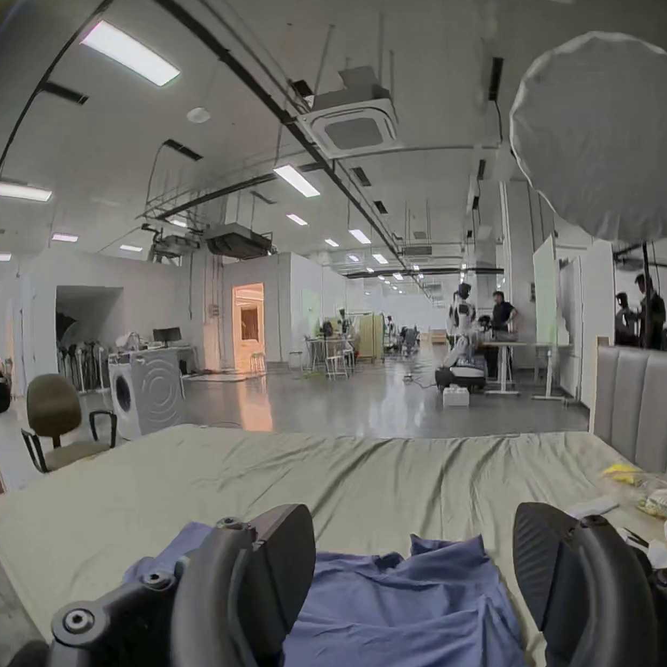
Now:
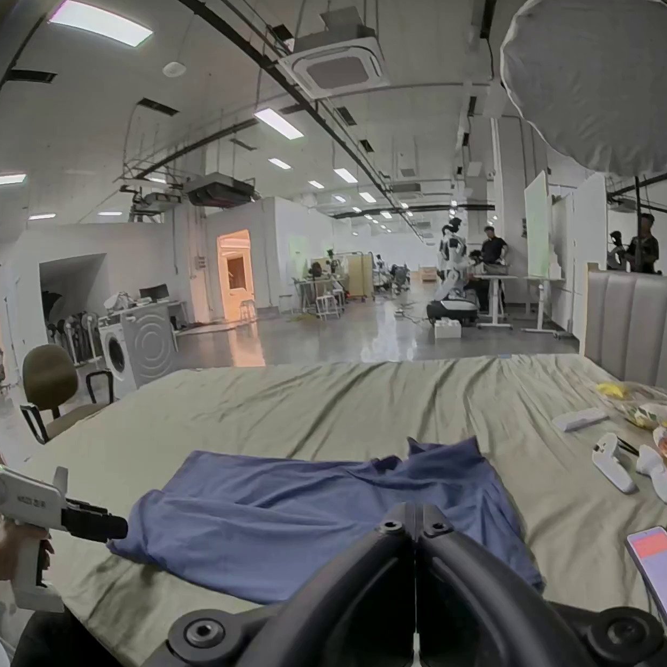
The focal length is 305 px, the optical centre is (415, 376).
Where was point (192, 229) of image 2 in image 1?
[209, 276]
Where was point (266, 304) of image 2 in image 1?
[276, 359]
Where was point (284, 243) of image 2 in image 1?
[297, 299]
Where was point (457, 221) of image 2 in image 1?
[467, 287]
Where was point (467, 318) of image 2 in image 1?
[475, 385]
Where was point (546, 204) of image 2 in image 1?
[554, 269]
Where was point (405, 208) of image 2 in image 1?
[417, 271]
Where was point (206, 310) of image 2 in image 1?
[217, 358]
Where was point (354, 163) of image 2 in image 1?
[368, 224]
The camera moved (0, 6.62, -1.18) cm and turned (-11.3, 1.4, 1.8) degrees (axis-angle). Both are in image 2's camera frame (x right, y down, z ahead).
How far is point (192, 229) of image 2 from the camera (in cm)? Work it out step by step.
Match in image 1: (209, 276)
Lens distortion: too large to triangulate
Estimated depth ≈ 566.9 cm
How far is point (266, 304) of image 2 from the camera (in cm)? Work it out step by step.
Match in image 1: (276, 359)
Lens distortion: too large to triangulate
Estimated depth ≈ 670.2 cm
